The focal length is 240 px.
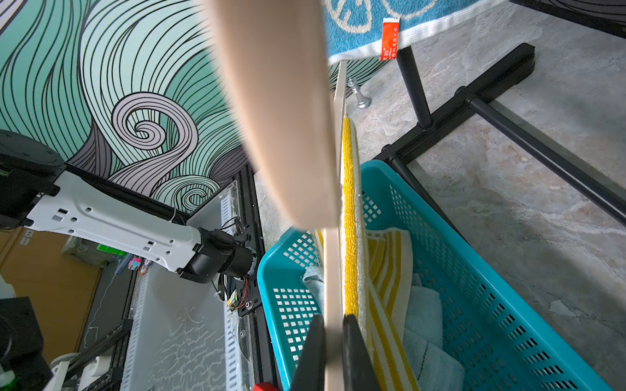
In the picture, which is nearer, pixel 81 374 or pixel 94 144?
pixel 94 144

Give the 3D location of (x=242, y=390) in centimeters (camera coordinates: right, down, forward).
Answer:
(-12.3, 32.5, 43.8)

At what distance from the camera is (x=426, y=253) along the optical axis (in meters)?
0.35

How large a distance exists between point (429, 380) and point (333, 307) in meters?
0.26

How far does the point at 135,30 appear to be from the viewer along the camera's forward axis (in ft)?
1.54

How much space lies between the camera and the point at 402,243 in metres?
0.36

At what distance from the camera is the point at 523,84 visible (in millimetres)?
376

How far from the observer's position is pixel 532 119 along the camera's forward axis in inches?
13.62

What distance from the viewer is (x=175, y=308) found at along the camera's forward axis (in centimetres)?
65.5

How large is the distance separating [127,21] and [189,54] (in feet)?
0.34

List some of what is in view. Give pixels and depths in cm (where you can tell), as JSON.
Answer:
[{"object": "yellow-striped towel", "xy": [348, 203]}, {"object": "pale-blue towel", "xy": [424, 332], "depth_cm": 28.7}, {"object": "beige hanger", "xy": [332, 277]}]

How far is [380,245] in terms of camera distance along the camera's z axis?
0.39 meters

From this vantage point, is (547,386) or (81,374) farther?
(81,374)

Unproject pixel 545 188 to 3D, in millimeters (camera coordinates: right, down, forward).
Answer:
(319, -8, 302)

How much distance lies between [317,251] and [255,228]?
0.24 metres

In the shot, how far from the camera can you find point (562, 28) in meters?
0.38

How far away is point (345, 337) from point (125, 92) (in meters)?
0.66

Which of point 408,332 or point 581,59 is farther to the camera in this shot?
point 581,59
